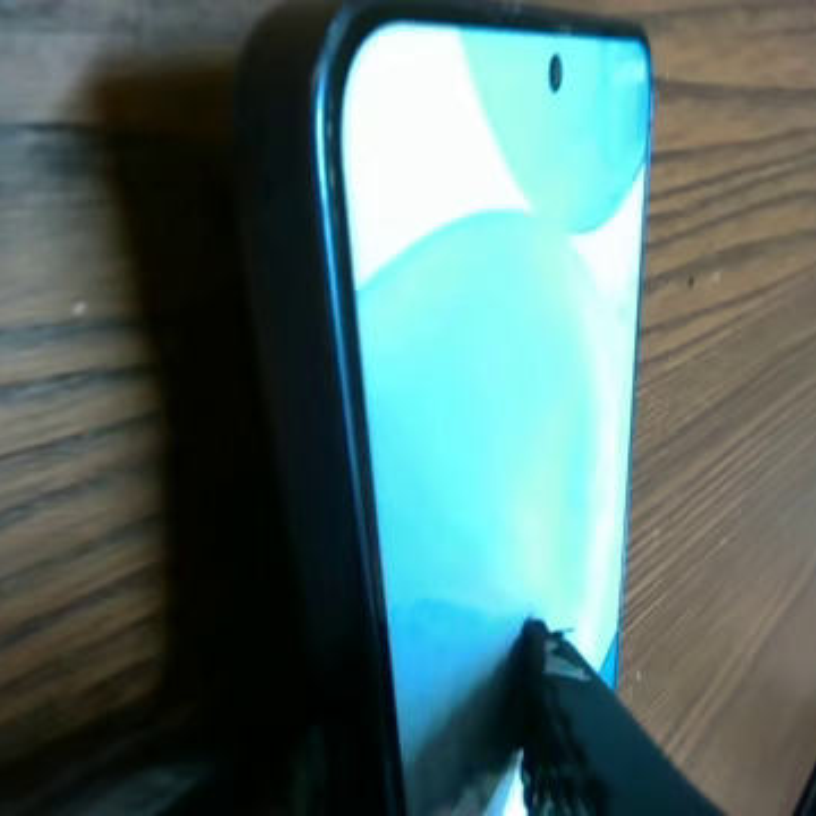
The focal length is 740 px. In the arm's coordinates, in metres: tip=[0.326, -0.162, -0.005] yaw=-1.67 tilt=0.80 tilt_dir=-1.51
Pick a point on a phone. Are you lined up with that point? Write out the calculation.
Phone: pixel (447, 121)
Spot straight below the gripper: (445, 669)
Gap right in the picture ~ -0.009 m
Gap up in the picture ~ 0.065 m
Picture right, in the arm's axes = (cos(yaw), sin(yaw)) = (cos(-1.67), sin(-1.67)) = (-0.099, -0.995)
Picture up, in the arm's axes = (-sin(yaw), cos(yaw)) = (0.995, -0.099)
Move = gap right * picture right + gap up * picture up = -0.009 * (-0.099, -0.995) + 0.065 * (0.995, -0.099) = (0.066, 0.003) m
Target = tip + move = (0.326, -0.162) + (0.066, 0.003) = (0.392, -0.159) m
Distance to move = sqrt(0.066**2 + 0.003**2) = 0.066 m
Lined up (within 0.02 m)? 0.066 >= 0.02, so no
